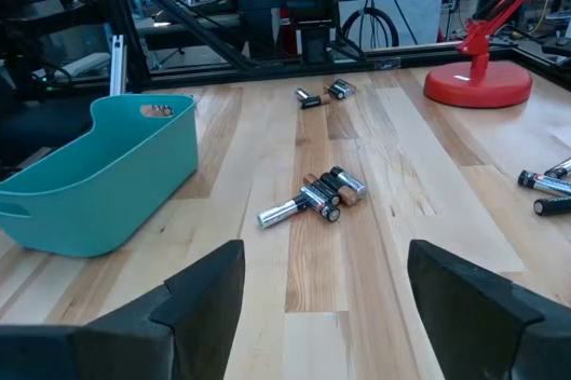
Prompt: Would a 20cm advance of the TCP along its approach vector fall short of the blue bin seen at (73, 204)?
Response: No

Prompt: How far ahead of the fingertips is the battery seen at (551, 185), measured along the gripper's pointing direction, in cm? Leave out the unit.
Response: 20.3

Prompt: How should I move, left or right, to get my gripper in line with the blue bin?
Response: left

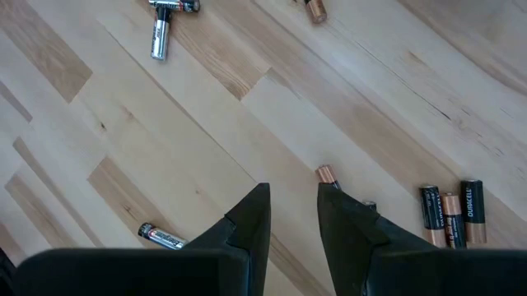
Prompt: Would a 30cm advance of the TCP along its approach vector fall short of the copper-topped battery seen at (324, 171)?
Response: No

Prompt: How far ahead of the fingertips is the dark battery seen at (432, 206), measured along the gripper's pointing direction, in cm? Leave out the unit.
Response: 8.6

Prompt: How should I move, left or right, to get my gripper in line with the copper-topped battery seen at (324, 171)?
Response: right

